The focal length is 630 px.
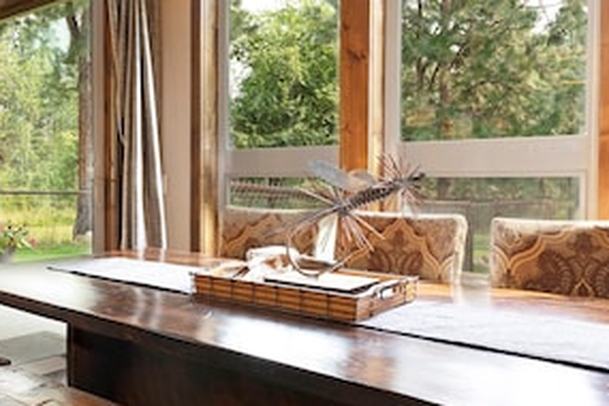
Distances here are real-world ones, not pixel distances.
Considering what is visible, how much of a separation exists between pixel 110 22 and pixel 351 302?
2.87 meters

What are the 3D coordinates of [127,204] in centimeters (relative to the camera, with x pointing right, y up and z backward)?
(-112, -1, -382)

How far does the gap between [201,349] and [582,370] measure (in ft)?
2.38

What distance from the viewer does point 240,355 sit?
131cm

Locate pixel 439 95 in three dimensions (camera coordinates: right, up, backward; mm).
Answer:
(622, 529, -3281)

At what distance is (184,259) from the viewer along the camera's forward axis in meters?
2.54

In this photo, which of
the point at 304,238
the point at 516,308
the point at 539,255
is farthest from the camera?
the point at 304,238

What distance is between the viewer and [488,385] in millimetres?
1177

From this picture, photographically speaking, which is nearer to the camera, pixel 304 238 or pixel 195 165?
pixel 304 238

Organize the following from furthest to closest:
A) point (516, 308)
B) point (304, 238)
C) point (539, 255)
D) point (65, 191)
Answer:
point (65, 191)
point (304, 238)
point (539, 255)
point (516, 308)

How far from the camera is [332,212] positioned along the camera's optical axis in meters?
1.87

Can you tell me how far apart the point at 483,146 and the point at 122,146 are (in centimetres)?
206

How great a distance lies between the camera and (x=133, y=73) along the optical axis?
3.83 m

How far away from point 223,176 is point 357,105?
1085 mm

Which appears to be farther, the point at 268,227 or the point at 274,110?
the point at 274,110

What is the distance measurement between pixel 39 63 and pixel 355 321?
285cm

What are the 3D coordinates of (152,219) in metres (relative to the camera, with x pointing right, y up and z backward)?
(-0.97, -0.10, -3.91)

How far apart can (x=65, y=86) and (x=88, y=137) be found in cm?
35

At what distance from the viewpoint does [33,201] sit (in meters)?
3.55

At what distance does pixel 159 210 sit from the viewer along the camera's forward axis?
3.90 m

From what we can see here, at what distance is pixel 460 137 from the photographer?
3218 millimetres

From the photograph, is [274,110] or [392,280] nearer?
[392,280]

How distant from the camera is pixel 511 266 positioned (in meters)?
2.29
